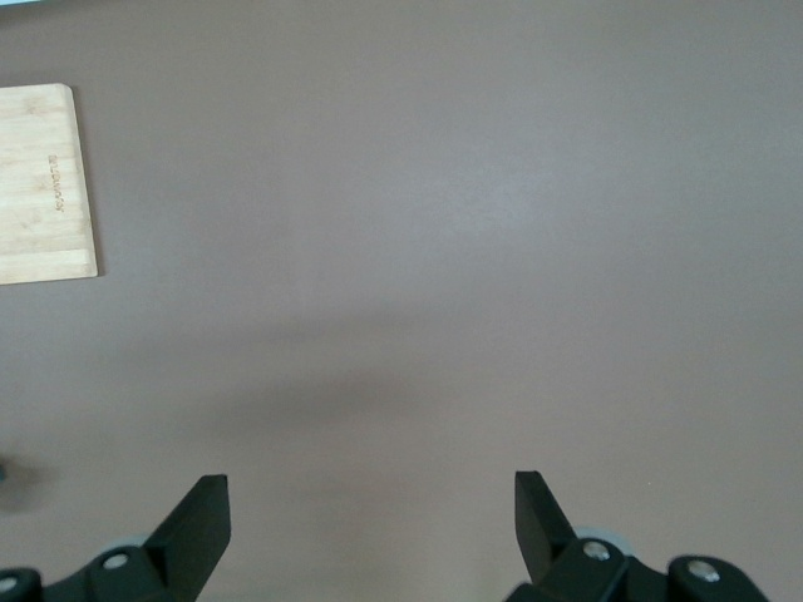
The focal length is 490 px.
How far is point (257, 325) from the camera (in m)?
0.633
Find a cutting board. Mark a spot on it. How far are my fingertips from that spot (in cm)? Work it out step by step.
Where the fingertips would meet: at (372, 479), depth ≈ 16.4 cm
Cutting board: at (45, 225), depth ≈ 60.9 cm
Forward = object depth − fingertip depth = 60.9 − 16.4 = 44.5 cm
Right of the fingertips ≈ -44.4 cm
Down from the fingertips ≈ -15.9 cm
Distance = √(forward² + right² + down²) = √(44.5² + (-44.4)² + (-15.9)²) = 64.8 cm
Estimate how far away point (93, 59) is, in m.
0.599
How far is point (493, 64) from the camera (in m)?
0.591
